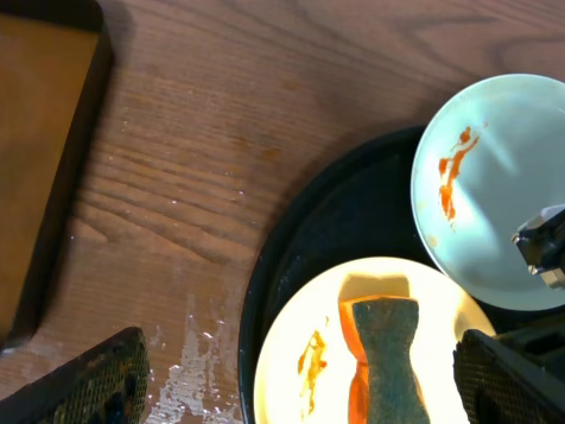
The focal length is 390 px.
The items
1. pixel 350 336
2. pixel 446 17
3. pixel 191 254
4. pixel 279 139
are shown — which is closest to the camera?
pixel 350 336

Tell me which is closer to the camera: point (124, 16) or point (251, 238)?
point (251, 238)

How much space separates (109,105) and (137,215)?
0.095 meters

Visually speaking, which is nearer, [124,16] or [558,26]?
[124,16]

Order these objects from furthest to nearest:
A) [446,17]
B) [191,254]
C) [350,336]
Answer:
[446,17] → [191,254] → [350,336]

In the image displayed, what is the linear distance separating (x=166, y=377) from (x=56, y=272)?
0.362 feet

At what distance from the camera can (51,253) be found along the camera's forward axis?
279 mm

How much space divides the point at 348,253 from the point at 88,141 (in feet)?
0.724

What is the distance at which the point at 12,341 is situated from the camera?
0.247 metres

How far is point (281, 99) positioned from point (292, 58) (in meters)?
0.041

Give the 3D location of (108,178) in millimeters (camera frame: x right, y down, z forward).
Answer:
(-134, -26, 304)

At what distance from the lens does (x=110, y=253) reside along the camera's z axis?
0.292 m

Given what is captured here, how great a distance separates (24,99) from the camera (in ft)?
1.011

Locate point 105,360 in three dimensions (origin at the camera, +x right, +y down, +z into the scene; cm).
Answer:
(-3.6, 3.0, 8.0)

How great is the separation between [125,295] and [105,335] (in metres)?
0.031

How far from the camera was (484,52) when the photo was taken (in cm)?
35.8

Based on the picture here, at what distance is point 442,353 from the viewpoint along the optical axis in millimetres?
288

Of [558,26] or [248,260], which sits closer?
[248,260]

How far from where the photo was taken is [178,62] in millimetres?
331

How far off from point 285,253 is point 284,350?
0.071 meters

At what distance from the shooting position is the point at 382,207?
31.3cm

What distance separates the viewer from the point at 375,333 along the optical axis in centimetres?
25.7

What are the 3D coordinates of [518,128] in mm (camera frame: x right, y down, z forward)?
(196, -69, 309)
